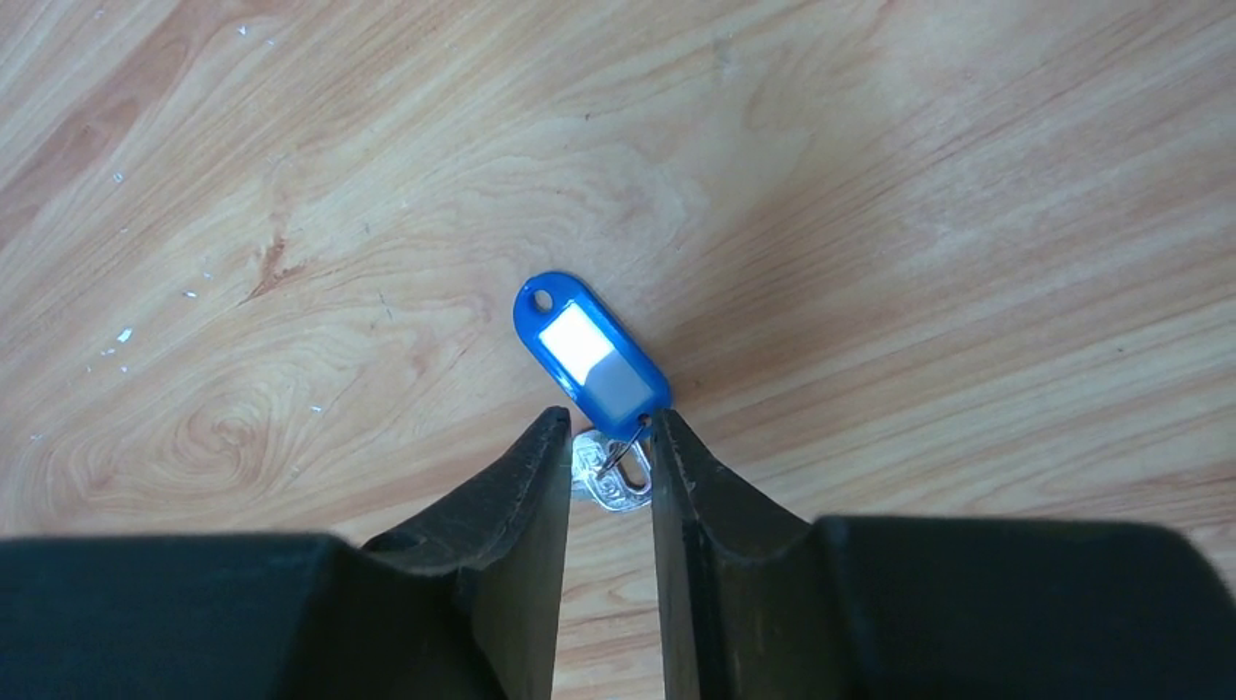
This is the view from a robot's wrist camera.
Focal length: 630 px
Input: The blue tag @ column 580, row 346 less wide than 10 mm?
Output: nope
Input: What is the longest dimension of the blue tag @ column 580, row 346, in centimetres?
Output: about 4.5 cm
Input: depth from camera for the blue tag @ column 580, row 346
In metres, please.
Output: about 0.153 m
